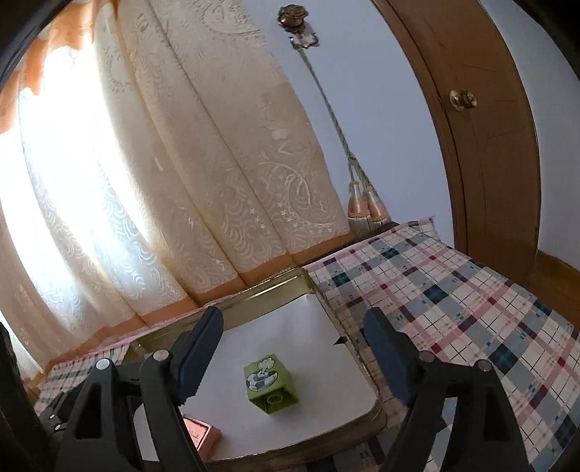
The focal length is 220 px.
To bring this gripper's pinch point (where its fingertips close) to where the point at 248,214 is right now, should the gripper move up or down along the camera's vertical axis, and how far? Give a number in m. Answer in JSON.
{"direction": "up", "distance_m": 0.090}

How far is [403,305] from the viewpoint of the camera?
211 millimetres

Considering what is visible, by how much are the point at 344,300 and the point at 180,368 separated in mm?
224

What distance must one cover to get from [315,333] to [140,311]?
0.367 meters

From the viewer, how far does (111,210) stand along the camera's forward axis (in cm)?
27.1

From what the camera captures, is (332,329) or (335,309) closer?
(332,329)

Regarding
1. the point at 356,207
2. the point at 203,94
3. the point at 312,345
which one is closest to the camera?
the point at 312,345

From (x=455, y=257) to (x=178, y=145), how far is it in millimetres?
408

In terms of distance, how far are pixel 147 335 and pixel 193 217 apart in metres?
0.194

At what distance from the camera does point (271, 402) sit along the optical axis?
14.7cm

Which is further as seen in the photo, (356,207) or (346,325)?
(356,207)

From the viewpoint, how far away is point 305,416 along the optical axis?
5.51 inches

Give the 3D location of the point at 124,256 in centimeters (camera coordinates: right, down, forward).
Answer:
(-29.1, 1.2, 30.4)

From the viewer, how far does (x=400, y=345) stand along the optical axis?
75mm

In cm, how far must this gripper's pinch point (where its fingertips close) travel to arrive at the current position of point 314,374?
8.8

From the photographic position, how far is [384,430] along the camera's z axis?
0.363 feet

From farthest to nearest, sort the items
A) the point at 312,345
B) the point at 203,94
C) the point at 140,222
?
the point at 140,222
the point at 203,94
the point at 312,345

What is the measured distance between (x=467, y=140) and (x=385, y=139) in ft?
0.988

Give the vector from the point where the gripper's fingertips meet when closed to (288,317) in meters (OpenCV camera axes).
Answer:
(-0.006, 0.044, 0.128)

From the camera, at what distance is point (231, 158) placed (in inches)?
11.41

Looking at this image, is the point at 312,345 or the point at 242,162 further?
the point at 242,162

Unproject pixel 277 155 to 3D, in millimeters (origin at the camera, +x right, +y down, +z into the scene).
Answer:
(-22, -137, 303)

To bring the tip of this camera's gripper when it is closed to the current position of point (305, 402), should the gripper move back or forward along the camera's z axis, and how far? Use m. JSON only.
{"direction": "forward", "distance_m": 0.023}

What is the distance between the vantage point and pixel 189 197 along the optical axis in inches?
11.91

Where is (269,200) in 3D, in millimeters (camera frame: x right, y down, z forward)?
(-34, -75, 330)

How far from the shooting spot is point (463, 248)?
0.533m

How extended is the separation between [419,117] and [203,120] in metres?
0.446
